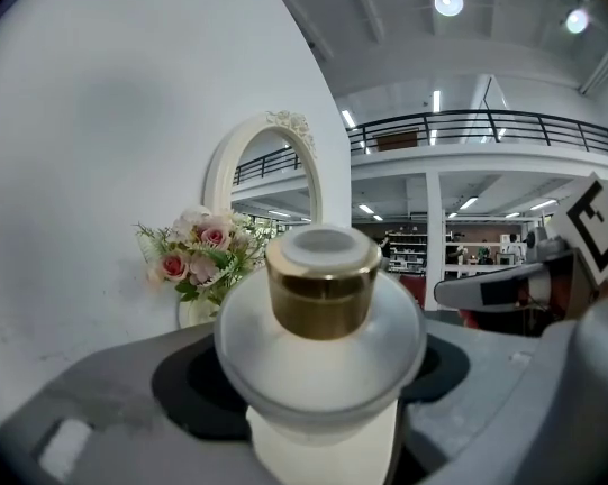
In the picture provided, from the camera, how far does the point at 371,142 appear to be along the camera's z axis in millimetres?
2941

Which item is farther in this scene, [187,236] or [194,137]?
[194,137]

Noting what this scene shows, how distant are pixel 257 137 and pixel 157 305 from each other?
20.26 inches

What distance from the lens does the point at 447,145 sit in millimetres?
2031

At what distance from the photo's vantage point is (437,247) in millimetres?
2362

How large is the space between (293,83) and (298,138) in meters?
0.345

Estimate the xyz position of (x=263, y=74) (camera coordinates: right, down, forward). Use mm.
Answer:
(-158, -623, 455)

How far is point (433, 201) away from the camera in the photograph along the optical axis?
2.351 metres

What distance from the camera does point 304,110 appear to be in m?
0.695

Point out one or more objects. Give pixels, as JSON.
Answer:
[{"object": "small container", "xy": [320, 332]}]

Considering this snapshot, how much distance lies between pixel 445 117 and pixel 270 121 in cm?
402.4

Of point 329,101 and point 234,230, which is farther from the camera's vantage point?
point 329,101

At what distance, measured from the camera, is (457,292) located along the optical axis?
0.116 metres

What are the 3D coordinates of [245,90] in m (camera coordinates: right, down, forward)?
(-0.194, -0.486, 0.411)

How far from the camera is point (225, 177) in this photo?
0.372m

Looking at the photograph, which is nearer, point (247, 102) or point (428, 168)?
point (247, 102)

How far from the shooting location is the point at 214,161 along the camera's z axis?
36.7cm

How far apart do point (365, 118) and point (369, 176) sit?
9.454 ft
